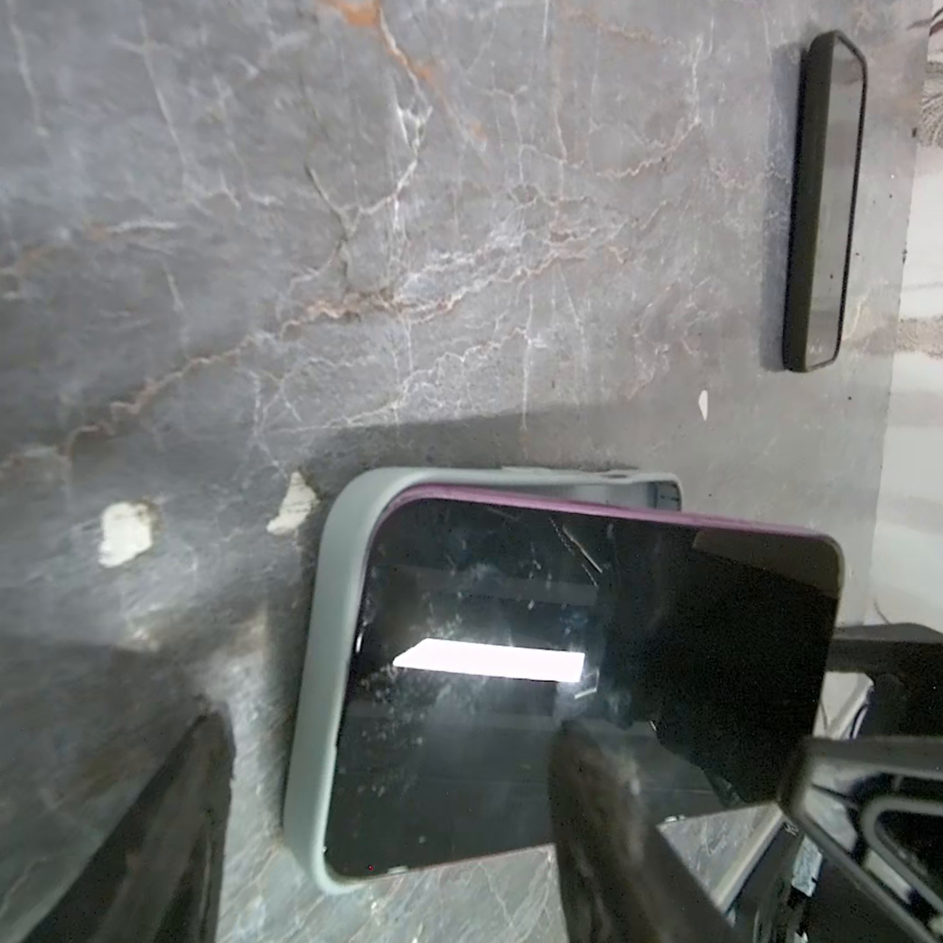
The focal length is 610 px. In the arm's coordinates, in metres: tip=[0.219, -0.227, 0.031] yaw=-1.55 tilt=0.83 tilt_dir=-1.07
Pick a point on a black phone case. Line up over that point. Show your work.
Black phone case: at (819, 57)
Going straight down, the gripper lands at: (322, 703)
Error right in the image ≈ 0.285 m
Error up in the image ≈ 0.174 m
Image right, in the arm's axes = (cos(yaw), sin(yaw)) = (cos(-1.55), sin(-1.55)) = (0.021, -1.000)
Image up, in the arm's axes = (-sin(yaw), cos(yaw)) = (1.000, 0.021)
Move = error right * image right + error up * image up = 0.285 * (0.021, -1.000) + 0.174 * (1.000, 0.021) = (0.180, -0.281) m
Goal = tip + move = (0.219, -0.227) + (0.180, -0.281) = (0.399, -0.508) m
Length of the move = sqrt(0.180^2 + (-0.281)^2) = 0.334 m
Lined up to begin with (within 0.02 m)? 0.334 >= 0.02, so no
